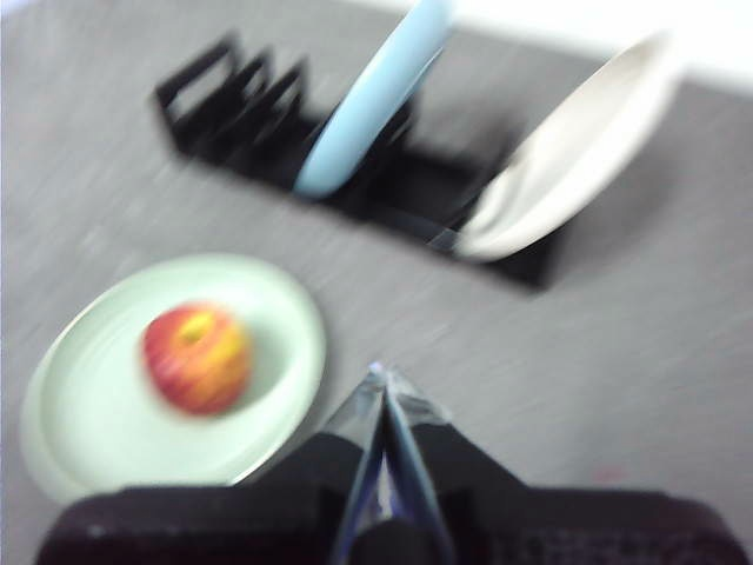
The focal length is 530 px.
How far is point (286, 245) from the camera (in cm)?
48.2
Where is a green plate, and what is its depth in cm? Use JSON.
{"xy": [100, 432], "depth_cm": 36.8}
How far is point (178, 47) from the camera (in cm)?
69.9
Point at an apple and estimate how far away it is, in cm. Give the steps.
Pixel: (197, 346)
Opposite edges: (159, 316), (238, 395)
Size in the image = √((238 - 159)² + (395 - 316)²) = 112 px
Real size ≈ 7.5 cm
Distance from the camera = focal length · real size / size in the image = 530 · 7.5 / 112 = 35.5 cm
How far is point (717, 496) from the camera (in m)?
0.343
